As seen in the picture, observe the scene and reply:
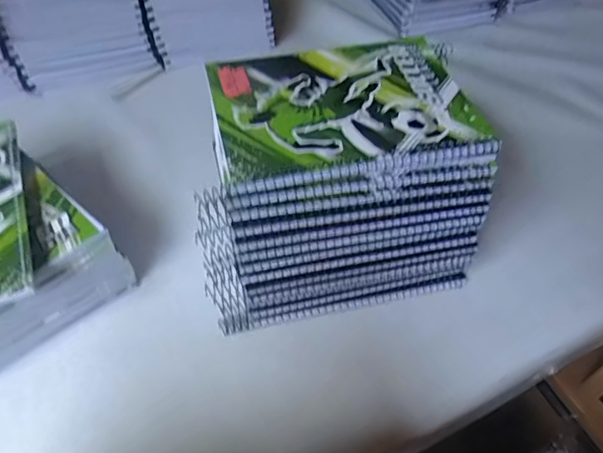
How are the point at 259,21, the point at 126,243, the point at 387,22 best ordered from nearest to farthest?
the point at 126,243 → the point at 259,21 → the point at 387,22

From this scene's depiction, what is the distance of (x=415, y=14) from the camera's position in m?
0.70

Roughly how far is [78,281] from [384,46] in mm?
324

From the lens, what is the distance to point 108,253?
399 millimetres

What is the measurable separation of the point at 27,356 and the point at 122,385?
8.4 centimetres

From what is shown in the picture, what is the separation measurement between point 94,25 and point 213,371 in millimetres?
448

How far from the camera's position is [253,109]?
37.5 cm

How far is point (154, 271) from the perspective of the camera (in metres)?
0.45

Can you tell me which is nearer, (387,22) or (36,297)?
(36,297)

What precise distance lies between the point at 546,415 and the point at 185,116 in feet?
2.29

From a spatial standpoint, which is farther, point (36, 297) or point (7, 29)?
point (7, 29)

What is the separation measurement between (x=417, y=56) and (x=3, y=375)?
0.42 metres

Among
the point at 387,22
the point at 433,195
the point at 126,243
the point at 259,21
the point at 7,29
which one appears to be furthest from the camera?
the point at 387,22

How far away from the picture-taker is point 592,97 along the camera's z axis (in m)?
0.63

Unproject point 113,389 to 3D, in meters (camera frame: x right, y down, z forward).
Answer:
(-0.143, 0.124, 0.378)

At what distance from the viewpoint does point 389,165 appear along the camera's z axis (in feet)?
1.11

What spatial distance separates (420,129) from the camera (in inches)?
14.27

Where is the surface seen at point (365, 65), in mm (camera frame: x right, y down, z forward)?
(54, -135, 412)

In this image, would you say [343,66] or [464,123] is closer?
[464,123]

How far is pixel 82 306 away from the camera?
408 mm

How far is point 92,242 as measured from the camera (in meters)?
0.39

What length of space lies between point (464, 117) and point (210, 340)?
0.27m

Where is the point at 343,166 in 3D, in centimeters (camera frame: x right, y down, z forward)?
(2.8, -4.1, 33.1)
